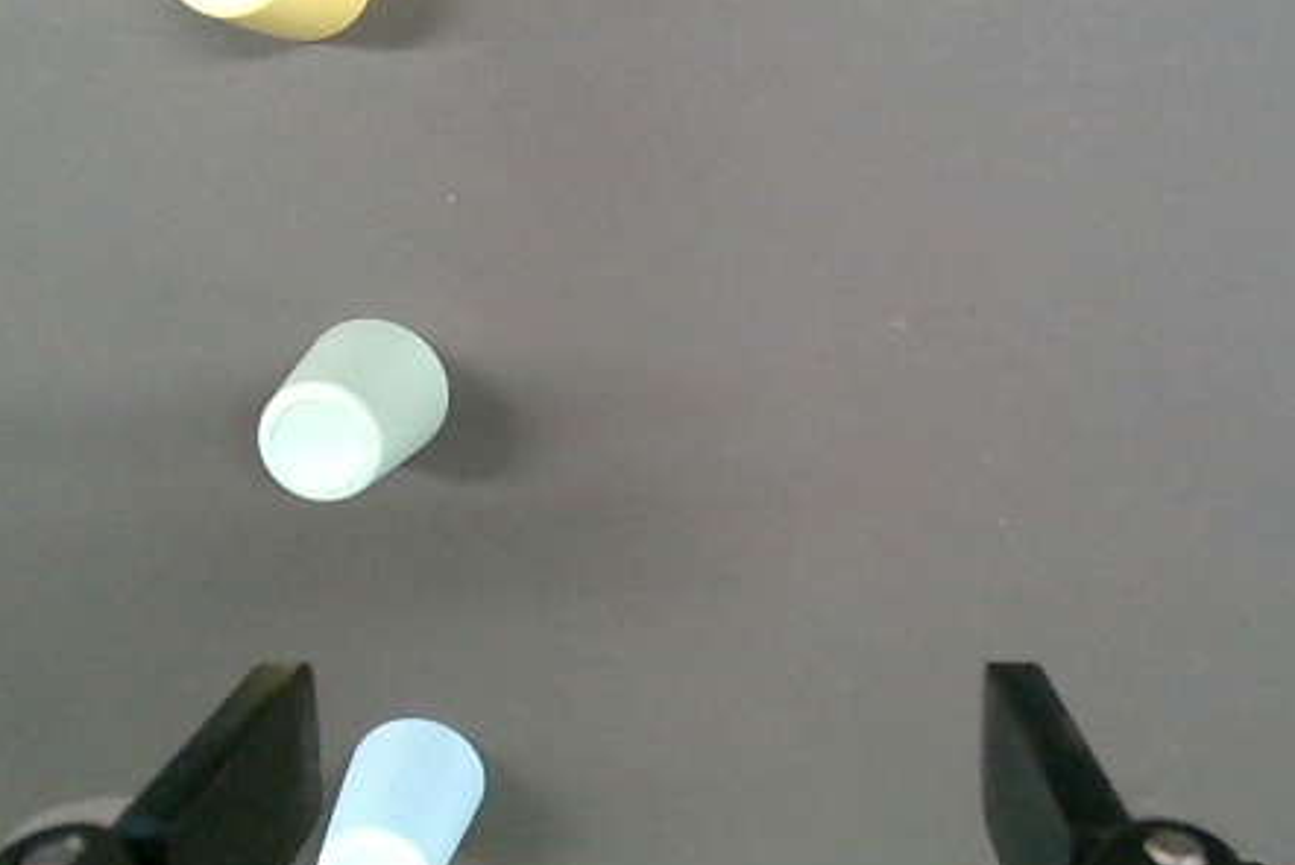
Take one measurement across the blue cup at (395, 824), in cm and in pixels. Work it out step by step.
True size ≈ 6.7 cm
Endpoints: (338, 796), (456, 855)
Size in the image = √((456 - 338)² + (855 - 796)²) = 132 px
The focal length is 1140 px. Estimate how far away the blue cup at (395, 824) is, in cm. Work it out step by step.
Distance = focal length × true size / size in the image = 1140 × 6.7 / 132 = 57.9 cm
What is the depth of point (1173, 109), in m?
0.55
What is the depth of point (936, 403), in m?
0.58
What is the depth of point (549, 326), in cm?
57.8
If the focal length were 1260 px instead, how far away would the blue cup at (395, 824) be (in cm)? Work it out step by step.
Distance = focal length × true size / size in the image = 1260 × 6.7 / 132 = 64.0 cm
